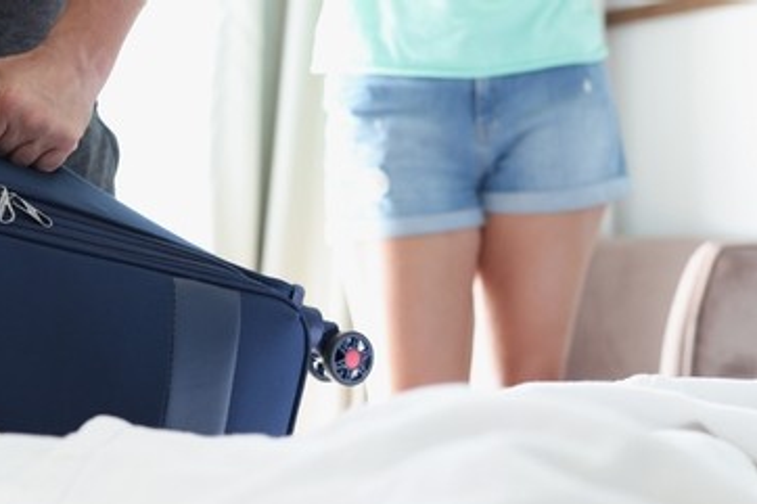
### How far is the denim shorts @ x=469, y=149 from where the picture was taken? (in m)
3.21

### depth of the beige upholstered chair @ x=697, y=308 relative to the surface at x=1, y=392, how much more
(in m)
2.07

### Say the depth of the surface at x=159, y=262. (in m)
2.16

